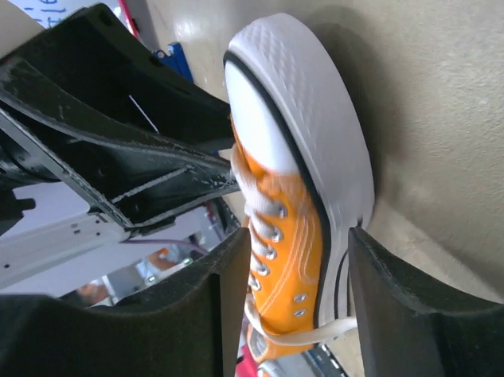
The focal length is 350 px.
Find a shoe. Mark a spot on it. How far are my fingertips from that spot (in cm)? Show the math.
Where the fingertips would meet: pixel (298, 231), depth ≈ 15.0 cm
Shoe: pixel (299, 157), depth ≈ 12.6 cm
Forward = object depth − fingertip depth = 12.6 − 15.0 = -2.4 cm
Right of the fingertips ≈ 0.1 cm
Down from the fingertips ≈ -3.0 cm
Distance = √(forward² + right² + down²) = √((-2.4)² + 0.1² + (-3.0)²) = 3.8 cm
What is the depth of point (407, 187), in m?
0.14
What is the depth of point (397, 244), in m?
0.16
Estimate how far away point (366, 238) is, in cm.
12.5
